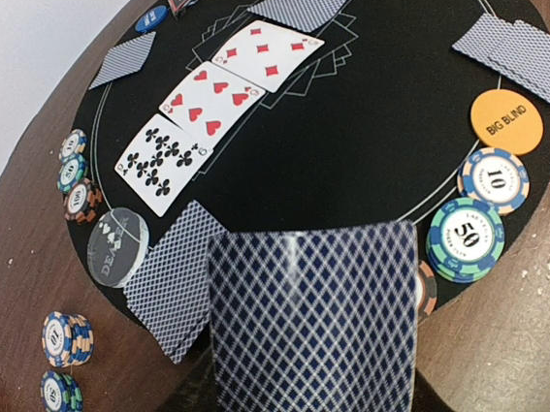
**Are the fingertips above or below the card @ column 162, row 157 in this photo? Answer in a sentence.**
The fingertips appear below the card @ column 162, row 157 in the photo.

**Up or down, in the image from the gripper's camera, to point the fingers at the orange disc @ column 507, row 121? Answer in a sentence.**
That's a move up.

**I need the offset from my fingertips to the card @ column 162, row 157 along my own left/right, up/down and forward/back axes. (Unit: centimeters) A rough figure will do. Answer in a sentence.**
Shift 11 centimeters to the left, 1 centimeter up and 16 centimeters forward.

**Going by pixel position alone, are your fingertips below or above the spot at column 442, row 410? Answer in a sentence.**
The fingertips appear above the spot at column 442, row 410 in the photo.

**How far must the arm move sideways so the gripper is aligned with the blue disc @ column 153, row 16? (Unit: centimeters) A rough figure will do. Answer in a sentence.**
It comes to 19 centimeters to the left.

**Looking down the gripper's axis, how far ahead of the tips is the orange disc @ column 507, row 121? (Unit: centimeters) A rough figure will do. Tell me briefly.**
Close to 11 centimeters.

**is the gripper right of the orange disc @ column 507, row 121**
no

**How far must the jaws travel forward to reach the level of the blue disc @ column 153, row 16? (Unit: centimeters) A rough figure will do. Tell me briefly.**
About 34 centimeters.

